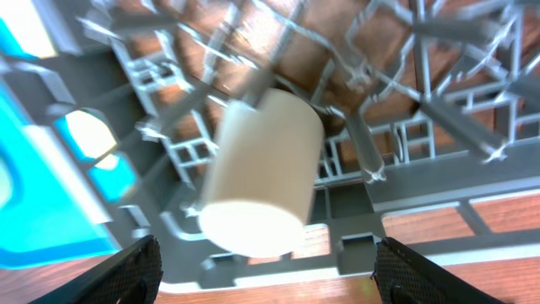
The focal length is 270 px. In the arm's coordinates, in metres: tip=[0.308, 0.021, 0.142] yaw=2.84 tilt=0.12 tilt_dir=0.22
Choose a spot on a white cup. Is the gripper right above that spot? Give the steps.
White cup: pixel (263, 169)
Spot straight below the gripper: (279, 167)
Offset right in the picture ~ -0.008 m
Offset up in the picture ~ 0.000 m
Picture right, in the arm's axes = (cos(yaw), sin(yaw)) = (cos(2.84), sin(2.84)) = (-0.955, 0.297)
Picture up, in the arm's axes = (-sin(yaw), cos(yaw)) = (-0.297, -0.955)
Move = offset right * picture right + offset up * picture up = -0.008 * (-0.955, 0.297) + 0.000 * (-0.297, -0.955) = (0.008, -0.002) m
Target = tip + move = (0.308, 0.021) + (0.008, -0.002) = (0.316, 0.019) m
Distance to move = sqrt(0.008**2 + (-0.002)**2) = 0.008 m
Lined up (within 0.02 m)? 0.008 < 0.02, so yes
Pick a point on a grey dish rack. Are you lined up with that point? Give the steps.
Grey dish rack: pixel (405, 182)
Spot straight below the gripper: (279, 167)
Offset right in the picture ~ 0.090 m
Offset up in the picture ~ -0.041 m
Picture right, in the arm's axes = (cos(yaw), sin(yaw)) = (cos(2.84), sin(2.84)) = (-0.955, 0.297)
Picture up, in the arm's axes = (-sin(yaw), cos(yaw)) = (-0.297, -0.955)
Move = offset right * picture right + offset up * picture up = 0.090 * (-0.955, 0.297) + (-0.041) * (-0.297, -0.955) = (-0.074, 0.066) m
Target = tip + move = (0.308, 0.021) + (-0.074, 0.066) = (0.234, 0.087) m
Distance to move = sqrt((-0.074)**2 + 0.066**2) = 0.099 m
Lined up (within 0.02 m)? 0.099 >= 0.02, so no
